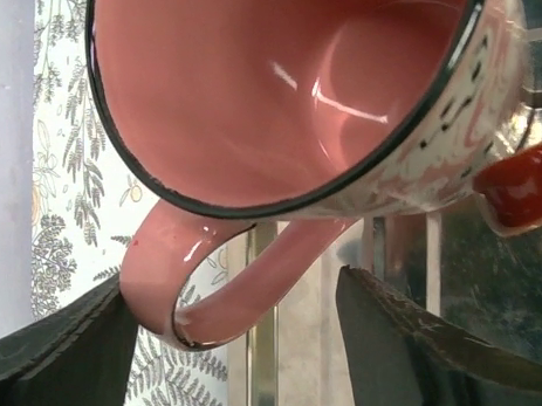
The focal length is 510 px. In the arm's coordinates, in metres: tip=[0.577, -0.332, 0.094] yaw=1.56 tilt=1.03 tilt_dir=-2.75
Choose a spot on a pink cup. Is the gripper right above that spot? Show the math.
Pink cup: pixel (294, 60)
Going straight down, the gripper lands at: (246, 281)
Offset right in the picture ≈ 0.003 m
Offset up in the picture ≈ 0.073 m
Picture right, in the arm's axes = (cos(yaw), sin(yaw)) = (cos(1.56), sin(1.56)) = (0.011, 1.000)
Picture up, in the arm's axes = (-sin(yaw), cos(yaw)) = (-1.000, 0.011)
Move = offset right * picture right + offset up * picture up = 0.003 * (0.011, 1.000) + 0.073 * (-1.000, 0.011) = (-0.073, 0.004) m
New position = tip + move = (0.577, -0.332) + (-0.073, 0.004) = (0.504, -0.328) m
Distance to move = sqrt((-0.073)^2 + 0.004^2) = 0.073 m
Lined up (within 0.02 m)? 0.073 >= 0.02, so no
